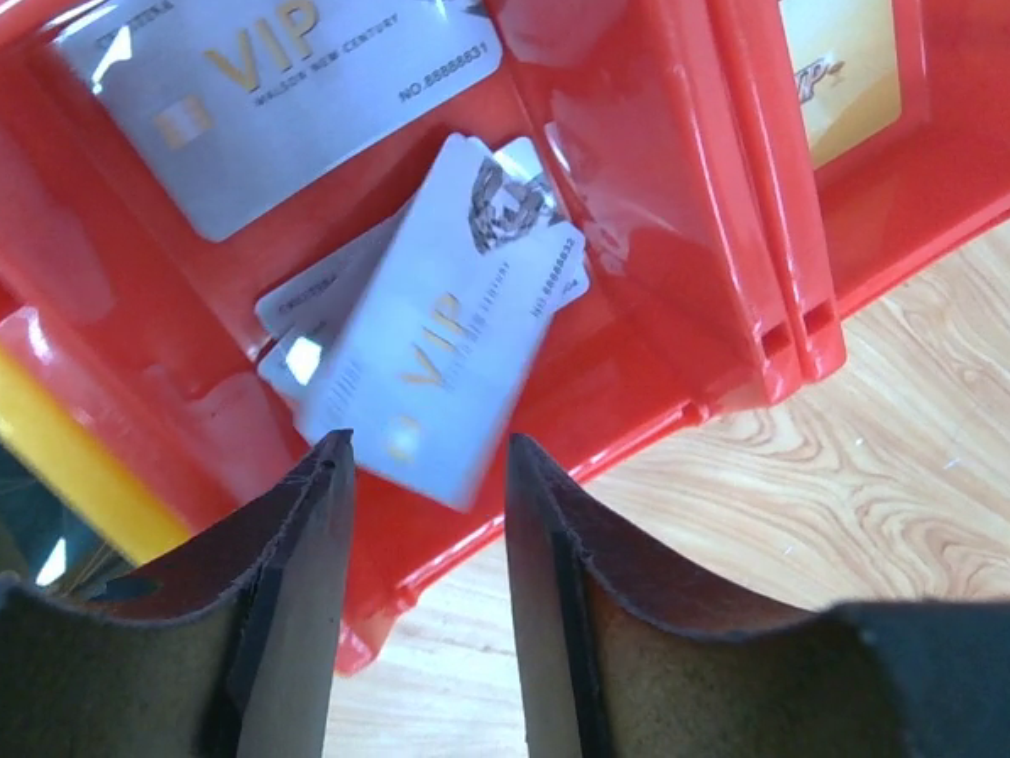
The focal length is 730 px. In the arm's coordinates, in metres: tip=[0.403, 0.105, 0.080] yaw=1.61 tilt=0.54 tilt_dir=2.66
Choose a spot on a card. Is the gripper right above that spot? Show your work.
Card: pixel (269, 54)
Where the gripper would land: (380, 359)
Error right in the image ≈ -0.020 m
Error up in the image ≈ 0.071 m
Image right, in the arm's axes = (cos(yaw), sin(yaw)) = (cos(1.61), sin(1.61)) = (-0.039, 0.999)
Image up, in the arm's axes = (-sin(yaw), cos(yaw)) = (-0.999, -0.039)
Move = error right · image right + error up · image up = -0.020 · (-0.039, 0.999) + 0.071 · (-0.999, -0.039) = (-0.070, -0.023) m
Target = tip + move = (0.403, 0.105) + (-0.070, -0.023) = (0.333, 0.082) m
Length of the move = √((-0.070)² + (-0.023)²) = 0.074 m
Lined up (within 0.02 m)? 0.074 ≥ 0.02, so no
